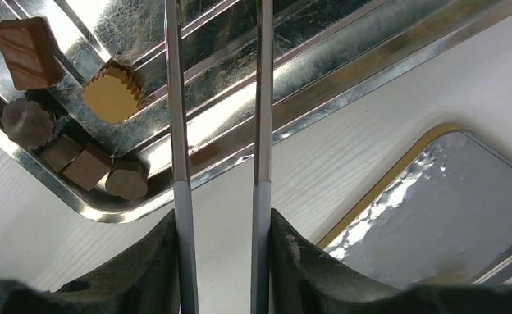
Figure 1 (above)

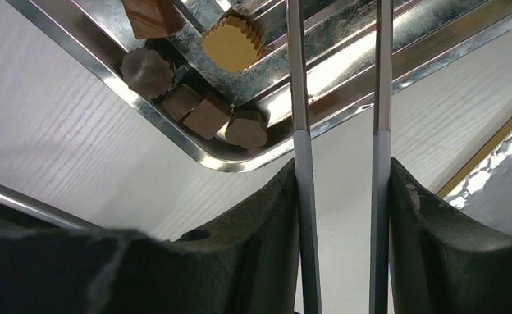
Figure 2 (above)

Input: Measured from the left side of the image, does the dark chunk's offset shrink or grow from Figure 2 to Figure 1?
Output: Shrink
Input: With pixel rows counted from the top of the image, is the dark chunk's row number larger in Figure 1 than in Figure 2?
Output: Yes
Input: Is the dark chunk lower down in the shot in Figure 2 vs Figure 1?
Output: No
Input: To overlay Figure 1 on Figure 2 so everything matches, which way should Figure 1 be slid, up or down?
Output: Up
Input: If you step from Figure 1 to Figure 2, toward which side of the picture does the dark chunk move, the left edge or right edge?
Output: Right edge
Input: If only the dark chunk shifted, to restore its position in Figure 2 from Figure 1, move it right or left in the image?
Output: Right
